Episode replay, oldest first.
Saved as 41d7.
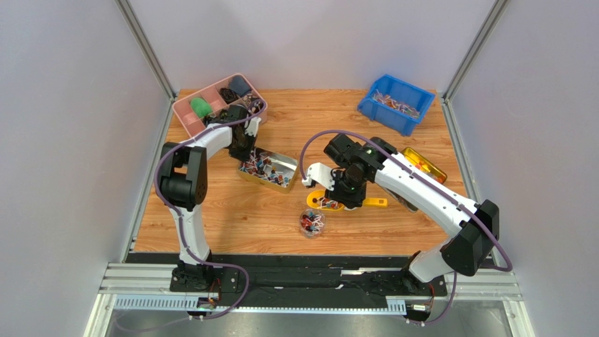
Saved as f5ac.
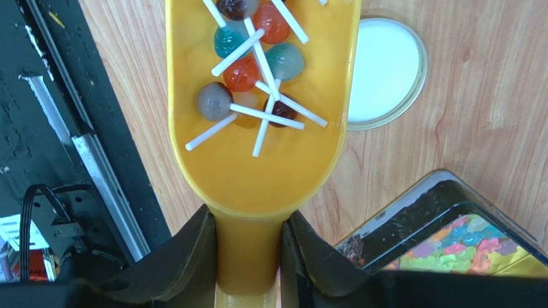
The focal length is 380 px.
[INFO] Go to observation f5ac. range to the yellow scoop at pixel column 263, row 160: 121 mm
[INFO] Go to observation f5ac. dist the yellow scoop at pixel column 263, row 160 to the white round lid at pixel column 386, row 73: 194 mm
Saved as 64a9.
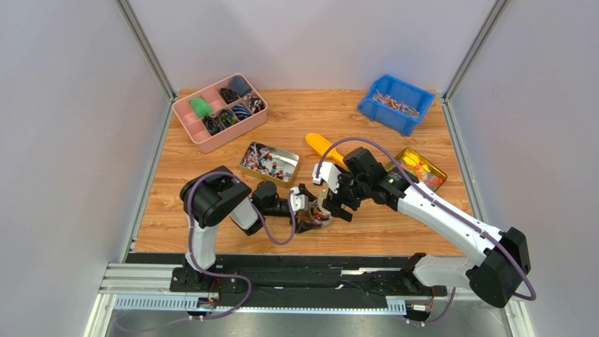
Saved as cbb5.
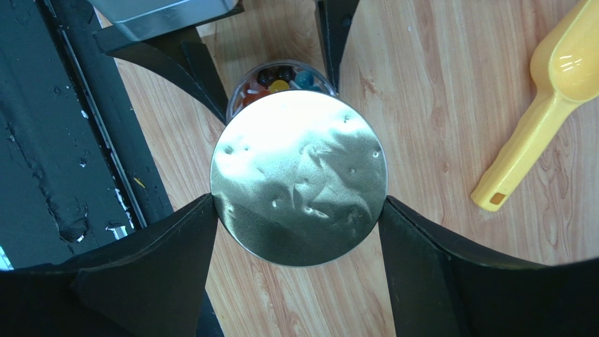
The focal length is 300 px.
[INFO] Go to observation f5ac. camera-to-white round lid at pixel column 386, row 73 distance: 284 mm
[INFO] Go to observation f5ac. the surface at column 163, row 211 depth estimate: 352 mm
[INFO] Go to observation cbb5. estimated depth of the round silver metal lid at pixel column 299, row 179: 133 mm
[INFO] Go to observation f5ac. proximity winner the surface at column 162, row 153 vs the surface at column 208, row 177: the surface at column 208, row 177
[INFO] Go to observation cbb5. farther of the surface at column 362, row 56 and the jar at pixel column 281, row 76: the surface at column 362, row 56
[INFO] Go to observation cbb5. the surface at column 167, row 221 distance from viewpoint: 108 mm
